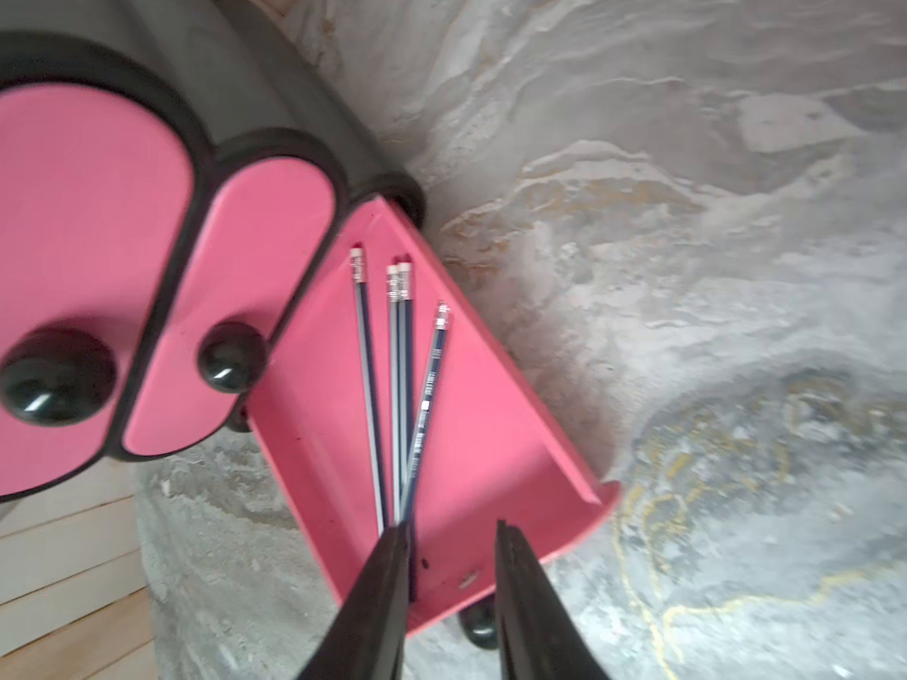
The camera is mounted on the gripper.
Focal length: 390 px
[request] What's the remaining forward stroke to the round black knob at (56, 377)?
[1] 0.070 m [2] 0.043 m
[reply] [2]
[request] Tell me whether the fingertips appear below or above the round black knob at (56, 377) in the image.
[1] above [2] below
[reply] [2]
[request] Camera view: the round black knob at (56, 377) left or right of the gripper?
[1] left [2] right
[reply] [1]
